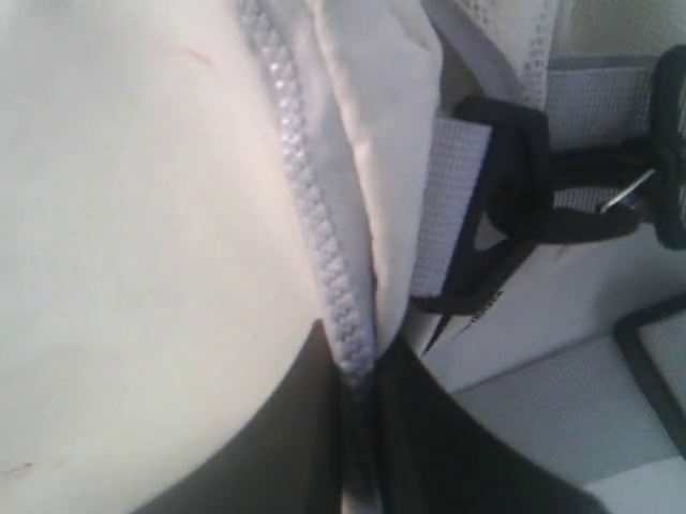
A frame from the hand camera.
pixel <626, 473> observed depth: 160 mm.
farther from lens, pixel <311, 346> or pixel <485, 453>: Pixel <311, 346>.
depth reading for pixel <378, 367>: 94 mm.
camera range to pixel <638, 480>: 159 mm.
